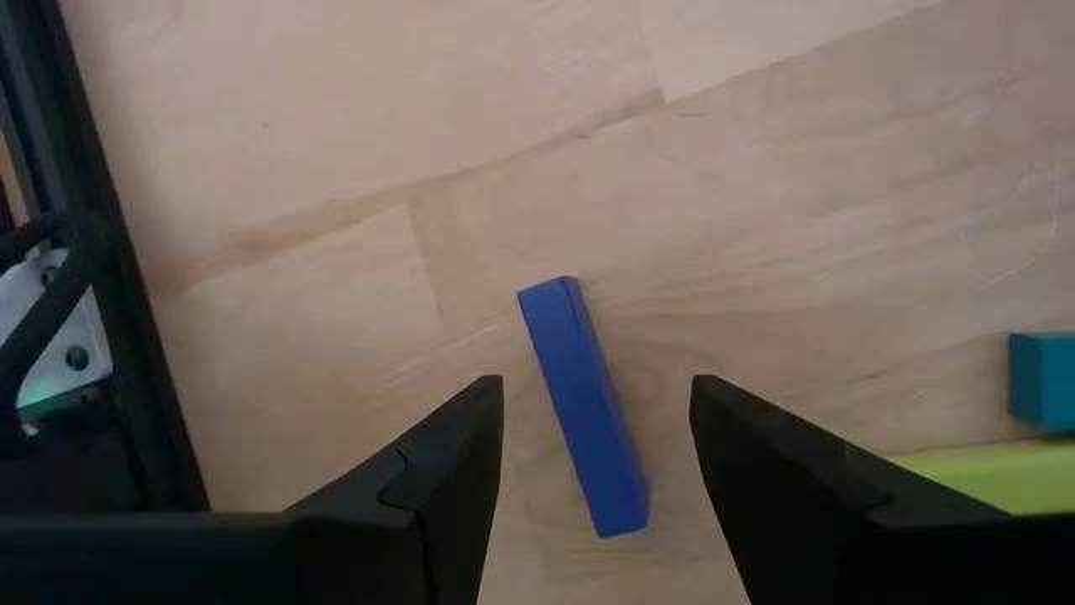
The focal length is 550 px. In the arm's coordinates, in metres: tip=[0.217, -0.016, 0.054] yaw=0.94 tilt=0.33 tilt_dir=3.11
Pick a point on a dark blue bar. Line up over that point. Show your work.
Dark blue bar: at (585, 405)
Going straight down, the gripper lands at: (614, 350)
Gap right in the picture ≈ -0.006 m
Gap up in the picture ≈ -0.013 m
Picture right, in the arm's axes = (cos(yaw), sin(yaw)) = (cos(0.94), sin(0.94)) = (0.590, 0.808)
Picture up, in the arm's axes = (-sin(yaw), cos(yaw)) = (-0.808, 0.590)
Move = gap right * picture right + gap up * picture up = -0.006 * (0.590, 0.808) + (-0.013) * (-0.808, 0.590) = (0.007, -0.013) m
New position = tip + move = (0.217, -0.016) + (0.007, -0.013) = (0.224, -0.029) m
Distance to move = sqrt(0.007^2 + (-0.013)^2) = 0.015 m
Lined up already (within 0.02 m)? 0.015 < 0.02, so yes
